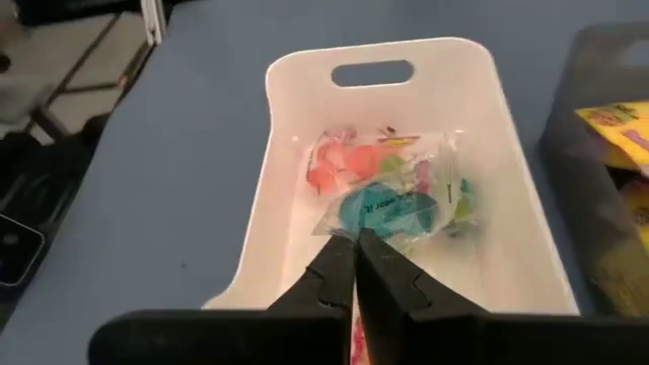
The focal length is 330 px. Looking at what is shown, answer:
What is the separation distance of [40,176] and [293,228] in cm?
24.9

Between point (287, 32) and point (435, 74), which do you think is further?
point (287, 32)

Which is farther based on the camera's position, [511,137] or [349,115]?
[349,115]

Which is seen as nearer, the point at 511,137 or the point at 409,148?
the point at 511,137

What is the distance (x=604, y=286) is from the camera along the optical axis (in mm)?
173

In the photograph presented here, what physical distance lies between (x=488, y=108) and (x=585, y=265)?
0.106 m

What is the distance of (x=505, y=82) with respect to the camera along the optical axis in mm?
284

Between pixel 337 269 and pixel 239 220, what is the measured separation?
186 mm

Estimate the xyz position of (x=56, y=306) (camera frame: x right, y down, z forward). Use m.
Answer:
(-0.192, 0.085, 0.232)

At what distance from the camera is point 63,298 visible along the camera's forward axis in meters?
0.235

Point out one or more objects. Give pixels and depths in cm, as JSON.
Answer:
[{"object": "teal wrapped candy", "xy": [387, 212], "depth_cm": 18.1}]

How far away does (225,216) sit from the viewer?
0.253 m

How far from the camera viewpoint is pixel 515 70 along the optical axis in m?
0.291

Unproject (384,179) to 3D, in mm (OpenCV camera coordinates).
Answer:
(35, -4, 200)

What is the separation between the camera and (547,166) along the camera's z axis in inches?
8.94

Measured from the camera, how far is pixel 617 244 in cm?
16.1

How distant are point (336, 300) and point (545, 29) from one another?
14.57 inches

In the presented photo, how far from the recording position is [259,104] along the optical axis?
321 mm
